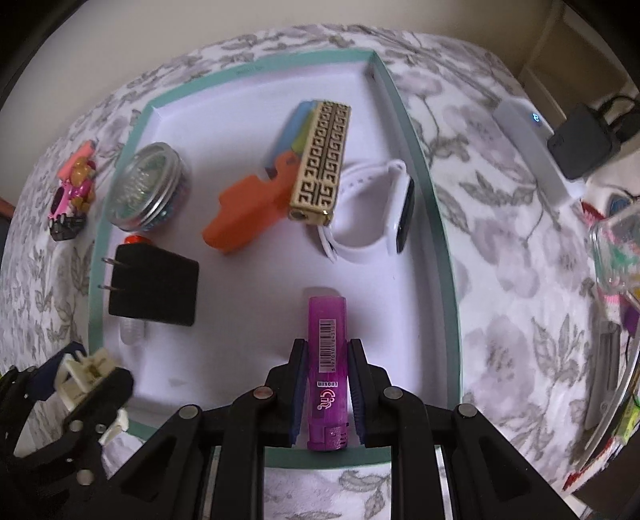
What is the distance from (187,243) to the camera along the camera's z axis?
148 mm

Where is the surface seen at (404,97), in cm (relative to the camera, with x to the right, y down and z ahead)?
(7.1, -16.4, 16.6)

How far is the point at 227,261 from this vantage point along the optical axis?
0.469ft

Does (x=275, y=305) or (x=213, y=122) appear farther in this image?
(x=213, y=122)

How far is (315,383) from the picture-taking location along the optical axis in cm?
11.6

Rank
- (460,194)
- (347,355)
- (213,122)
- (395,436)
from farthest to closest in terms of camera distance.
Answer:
(213,122), (460,194), (347,355), (395,436)

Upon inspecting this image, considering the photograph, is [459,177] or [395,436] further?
[459,177]

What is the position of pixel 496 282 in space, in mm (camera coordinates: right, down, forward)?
(113, 0, 133)

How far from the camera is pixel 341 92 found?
16.6 centimetres

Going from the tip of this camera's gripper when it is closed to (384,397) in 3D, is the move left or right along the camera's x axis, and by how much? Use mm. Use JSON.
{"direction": "right", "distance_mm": 19}

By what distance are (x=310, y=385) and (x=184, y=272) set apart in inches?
3.78

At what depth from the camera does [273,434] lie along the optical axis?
0.066 metres

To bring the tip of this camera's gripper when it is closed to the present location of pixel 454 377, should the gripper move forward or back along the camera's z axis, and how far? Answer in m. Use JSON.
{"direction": "back", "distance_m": 0.027}

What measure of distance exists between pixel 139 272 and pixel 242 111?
0.533 feet

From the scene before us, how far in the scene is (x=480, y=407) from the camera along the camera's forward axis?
119 mm

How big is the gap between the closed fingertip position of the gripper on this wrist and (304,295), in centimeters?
3.2

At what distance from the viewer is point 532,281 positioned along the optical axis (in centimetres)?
13.1

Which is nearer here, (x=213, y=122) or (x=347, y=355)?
(x=347, y=355)

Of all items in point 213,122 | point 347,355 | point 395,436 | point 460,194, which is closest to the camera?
point 395,436

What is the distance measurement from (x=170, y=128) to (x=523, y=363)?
0.362 meters

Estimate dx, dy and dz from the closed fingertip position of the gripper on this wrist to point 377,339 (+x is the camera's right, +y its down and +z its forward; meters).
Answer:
(0.027, -0.005, 0.001)

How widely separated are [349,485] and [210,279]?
0.520ft

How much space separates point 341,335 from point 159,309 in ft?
0.316

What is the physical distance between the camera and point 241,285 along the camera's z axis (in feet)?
0.459

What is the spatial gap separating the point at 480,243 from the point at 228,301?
0.540ft

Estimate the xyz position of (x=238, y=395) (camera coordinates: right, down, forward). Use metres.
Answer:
(-0.051, 0.067, 0.129)

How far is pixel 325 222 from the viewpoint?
4.43 inches
